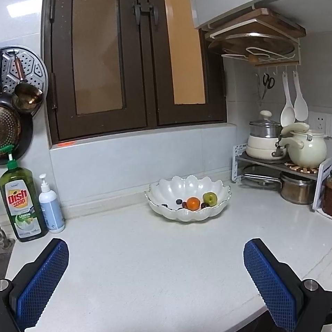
point [219, 78] camera range - 91.4 cm
est. distance the green dish soap bottle near [21, 202] to the white scalloped bowl near [171, 188] - 52.4 cm
viewer distance to the white scalloped bowl near [171, 188] - 80.0 cm
the green dish soap bottle near [21, 202] observed depth - 50.1 cm
